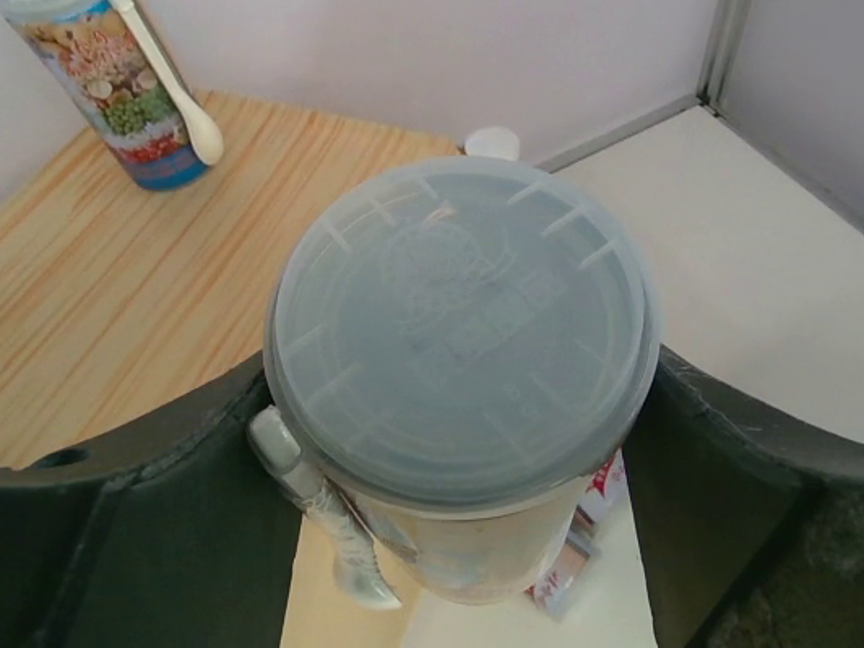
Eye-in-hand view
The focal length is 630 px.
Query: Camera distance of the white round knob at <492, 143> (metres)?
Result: It's about 0.411 metres away.
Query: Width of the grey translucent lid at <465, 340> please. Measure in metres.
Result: About 0.061 metres.
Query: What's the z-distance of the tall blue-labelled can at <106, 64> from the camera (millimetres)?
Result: 345 millimetres, roughly.
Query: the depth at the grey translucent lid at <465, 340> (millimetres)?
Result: It's 96 millimetres away.
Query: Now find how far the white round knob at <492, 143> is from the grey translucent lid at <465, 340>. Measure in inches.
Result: Roughly 12.9 inches.
